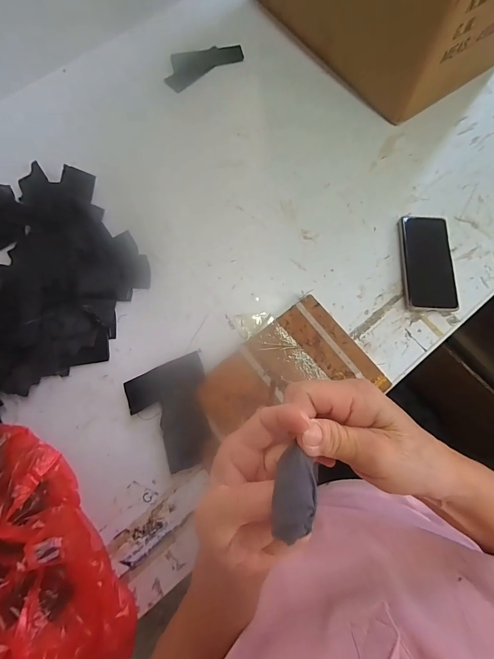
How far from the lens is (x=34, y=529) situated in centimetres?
37.4

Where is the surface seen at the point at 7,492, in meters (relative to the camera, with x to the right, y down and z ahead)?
(-0.282, 0.192, 0.383)

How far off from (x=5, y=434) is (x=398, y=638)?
0.47 m

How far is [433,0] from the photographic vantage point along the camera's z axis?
448mm

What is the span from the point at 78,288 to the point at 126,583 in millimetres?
397

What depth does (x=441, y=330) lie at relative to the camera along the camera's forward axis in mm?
494

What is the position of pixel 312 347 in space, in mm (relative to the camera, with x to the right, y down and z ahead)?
(96, 27, 476)

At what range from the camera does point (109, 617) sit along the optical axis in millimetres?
359

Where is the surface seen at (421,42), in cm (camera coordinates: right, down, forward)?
(26.4, -43.4, 49.3)

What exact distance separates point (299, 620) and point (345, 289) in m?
0.41

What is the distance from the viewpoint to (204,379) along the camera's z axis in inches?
18.49

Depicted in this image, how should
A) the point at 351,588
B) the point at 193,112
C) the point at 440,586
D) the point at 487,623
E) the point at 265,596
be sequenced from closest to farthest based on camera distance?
the point at 487,623
the point at 440,586
the point at 351,588
the point at 265,596
the point at 193,112

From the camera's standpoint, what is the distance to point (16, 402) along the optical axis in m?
0.47

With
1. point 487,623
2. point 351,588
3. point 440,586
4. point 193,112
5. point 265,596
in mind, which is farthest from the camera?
point 193,112

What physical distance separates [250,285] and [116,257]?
0.22 meters

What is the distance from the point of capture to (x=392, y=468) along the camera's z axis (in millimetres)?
189

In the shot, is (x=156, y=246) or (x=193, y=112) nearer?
(x=156, y=246)

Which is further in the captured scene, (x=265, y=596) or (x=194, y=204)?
(x=194, y=204)

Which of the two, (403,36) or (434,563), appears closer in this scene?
(434,563)

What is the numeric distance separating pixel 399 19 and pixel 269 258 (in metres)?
0.41

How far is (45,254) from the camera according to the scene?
50.8cm

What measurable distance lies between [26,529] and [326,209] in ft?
2.01

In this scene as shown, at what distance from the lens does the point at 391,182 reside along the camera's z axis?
569 mm
